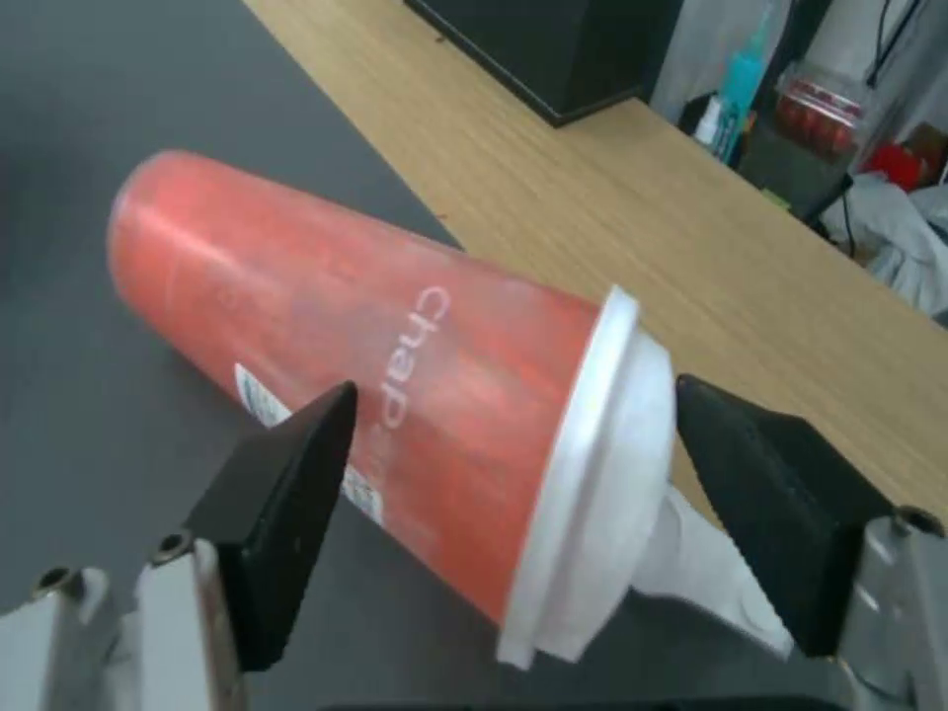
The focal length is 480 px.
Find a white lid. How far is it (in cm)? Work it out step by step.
Location: (603, 487)
Opposite edges: (546, 470), (660, 505)
Span in pixels = √((660 - 546)² + (505 - 470)²) = 119 px
Physical span ≈ 2.9 cm
Distance = focal length × physical span / span in pixels = 480 × 2.9 / 119 = 11.7 cm
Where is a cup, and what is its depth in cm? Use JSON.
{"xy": [512, 455], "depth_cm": 11.6}
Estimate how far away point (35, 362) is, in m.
0.192
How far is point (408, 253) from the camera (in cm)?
14.8
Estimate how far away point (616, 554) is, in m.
0.115
